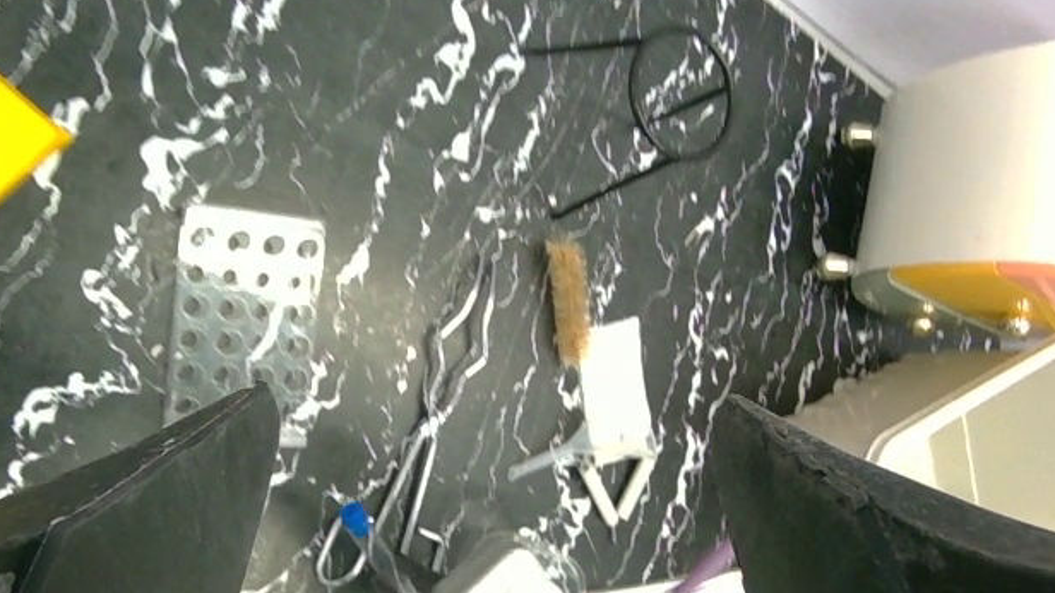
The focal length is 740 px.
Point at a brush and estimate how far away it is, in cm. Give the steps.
Position in the image: (566, 254)
Edges: (564, 236), (577, 364)
Span in pixels = sqrt((577 - 564)^2 + (364 - 236)^2) = 129 px
Real span: about 9.2 cm
Distance from the camera = focal length * real span / span in pixels = 740 * 9.2 / 129 = 52.8 cm
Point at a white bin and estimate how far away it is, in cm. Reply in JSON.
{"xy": [1025, 463], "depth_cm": 68.1}
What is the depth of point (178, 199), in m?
0.42
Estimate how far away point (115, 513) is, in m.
0.09
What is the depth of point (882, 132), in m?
0.63
